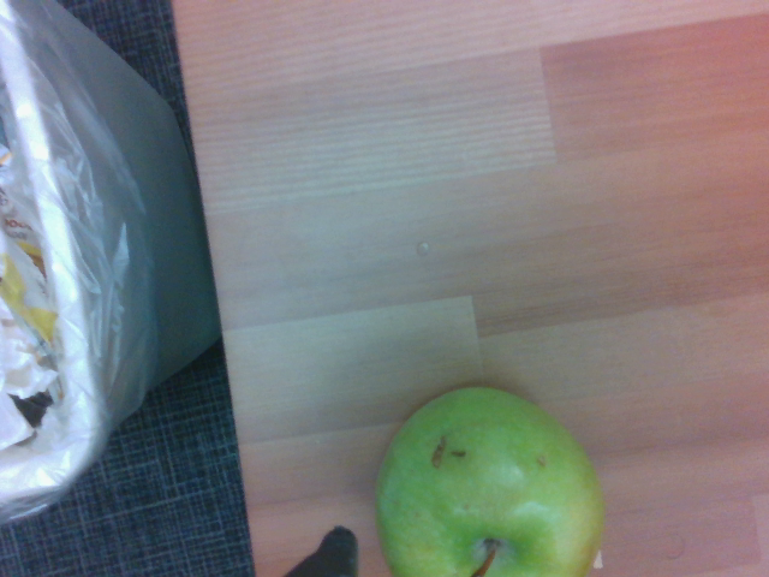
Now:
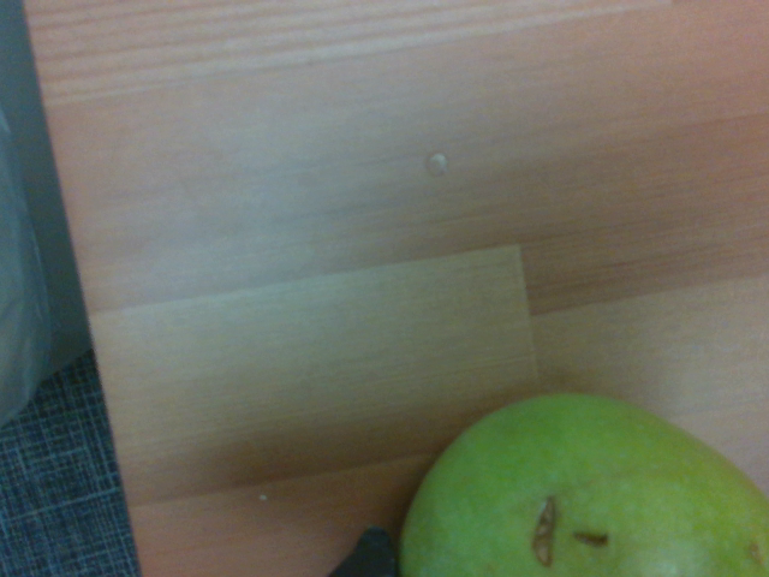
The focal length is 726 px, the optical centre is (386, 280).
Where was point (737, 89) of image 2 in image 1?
[597, 208]
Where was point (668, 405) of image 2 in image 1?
[561, 394]
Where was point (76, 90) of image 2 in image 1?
[223, 206]
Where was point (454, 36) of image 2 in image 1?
[433, 178]
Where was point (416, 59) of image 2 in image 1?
[411, 190]
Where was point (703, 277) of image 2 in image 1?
[580, 317]
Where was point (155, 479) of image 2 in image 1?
[256, 429]
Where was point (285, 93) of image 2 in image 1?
[338, 208]
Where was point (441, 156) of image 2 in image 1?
[426, 244]
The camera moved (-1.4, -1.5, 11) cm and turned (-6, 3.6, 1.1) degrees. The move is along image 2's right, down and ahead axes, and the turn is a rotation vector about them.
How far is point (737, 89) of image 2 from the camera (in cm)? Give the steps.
Same point in image 1: (597, 208)
Lens distortion: small
Corrected for the turn = (597, 208) rotated by (6, -3.6, -1.1) degrees = (549, 128)
Parallax in x = 549 - 737 = -188 px
Pixels from centre = 549 - 386 = 163 px
Depth = (focal length * move right - pixels from centre * move ahead) / parallax = (726 * (-1.4) - 163 * 11) / (-188) = (-1016.4 - 1793) / (-188) = -2809.4 / (-188) = 14.9 cm
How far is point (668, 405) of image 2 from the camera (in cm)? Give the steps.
Same point in image 1: (561, 394)
Lens distortion: small
Corrected for the turn = (561, 394) rotated by (6, -3.6, -1.1) degrees = (513, 313)
Parallax in x = 513 - 668 = -155 px
Pixels from centre = 513 - 386 = 127 px
Depth = (focal length * move right - pixels from centre * move ahead) / parallax = (726 * (-1.4) - 127 * 11) / (-155) = (-1016.4 - 1397) / (-155) = -2413.4 / (-155) = 15.6 cm
